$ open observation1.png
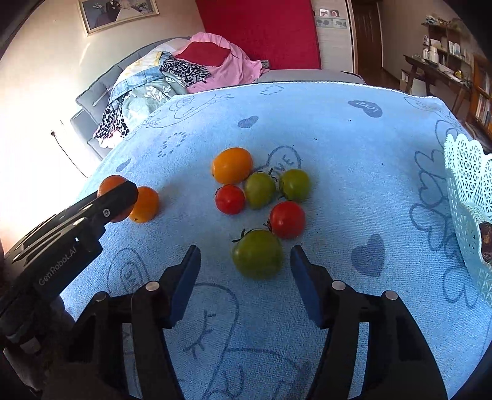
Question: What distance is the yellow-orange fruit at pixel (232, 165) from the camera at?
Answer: 7.2 in

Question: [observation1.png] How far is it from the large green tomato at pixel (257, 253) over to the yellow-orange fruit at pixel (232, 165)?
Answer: 3.8 in

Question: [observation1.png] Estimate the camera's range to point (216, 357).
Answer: 4.0 in

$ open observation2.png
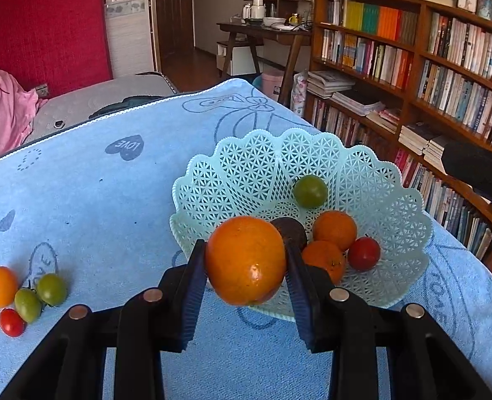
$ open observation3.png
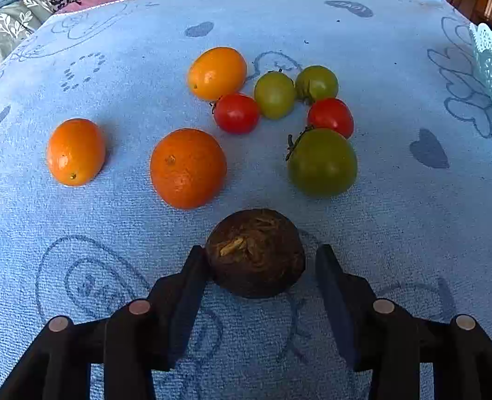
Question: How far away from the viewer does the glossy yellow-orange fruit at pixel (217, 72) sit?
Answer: 6.9 in

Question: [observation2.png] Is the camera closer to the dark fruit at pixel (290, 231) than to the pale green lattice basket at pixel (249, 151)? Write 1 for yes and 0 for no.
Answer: 1

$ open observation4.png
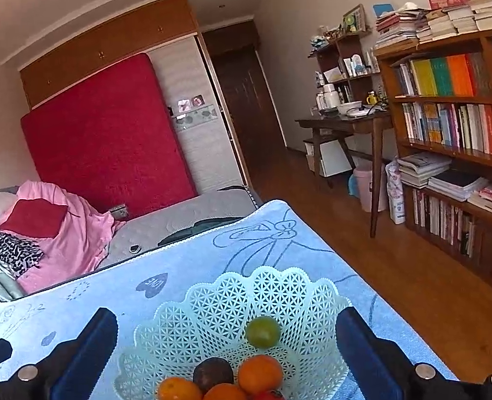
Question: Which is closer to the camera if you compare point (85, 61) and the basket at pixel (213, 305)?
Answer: the basket at pixel (213, 305)

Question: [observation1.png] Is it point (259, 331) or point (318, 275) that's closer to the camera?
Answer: point (318, 275)

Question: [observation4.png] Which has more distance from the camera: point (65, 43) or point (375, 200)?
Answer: point (65, 43)

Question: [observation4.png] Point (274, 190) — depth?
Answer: 131.2 in

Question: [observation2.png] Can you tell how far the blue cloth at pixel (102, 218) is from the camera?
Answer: 10.0 in

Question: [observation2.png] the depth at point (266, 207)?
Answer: 10.5 in

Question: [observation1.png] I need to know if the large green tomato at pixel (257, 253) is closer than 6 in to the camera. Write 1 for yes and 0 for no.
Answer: 1

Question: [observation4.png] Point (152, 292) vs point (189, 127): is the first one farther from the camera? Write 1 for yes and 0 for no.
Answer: 0

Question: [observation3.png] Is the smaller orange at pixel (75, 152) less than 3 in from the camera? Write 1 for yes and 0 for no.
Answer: 0

